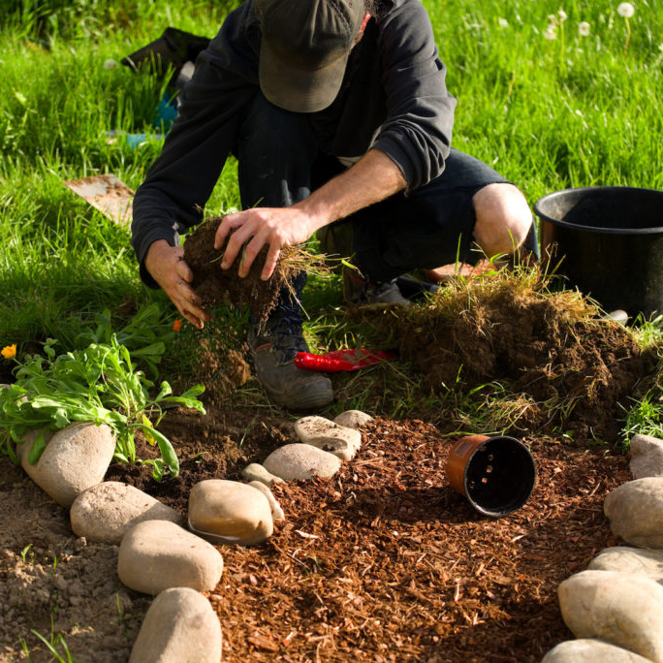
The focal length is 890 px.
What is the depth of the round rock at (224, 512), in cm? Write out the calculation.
Edges: (186, 515), (272, 515)
Real size ≈ 23.0 cm
Size in the image = 272 - 186 = 86 px
Distance = focal length × real size / size in the image = 890 × 23.0 / 86 = 238.0 cm
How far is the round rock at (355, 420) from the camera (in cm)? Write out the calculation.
Edges: (337, 415), (370, 422)
Real size ≈ 11.1 cm
Size in the image = √((370 - 337)² + (422 - 415)²) = 34 px
Distance = focal length × real size / size in the image = 890 × 11.1 / 34 = 290.6 cm
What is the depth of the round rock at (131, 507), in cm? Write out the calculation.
Edges: (75, 534), (167, 505)
Real size ≈ 26.2 cm
Size in the image = √((167 - 75)² + (534 - 505)²) = 96 px
Distance = focal length × real size / size in the image = 890 × 26.2 / 96 = 242.9 cm
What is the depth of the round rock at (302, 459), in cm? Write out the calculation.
Edges: (263, 465), (340, 459)
Real size ≈ 23.7 cm
Size in the image = √((340 - 263)² + (465 - 459)²) = 77 px
Distance = focal length × real size / size in the image = 890 × 23.7 / 77 = 273.9 cm
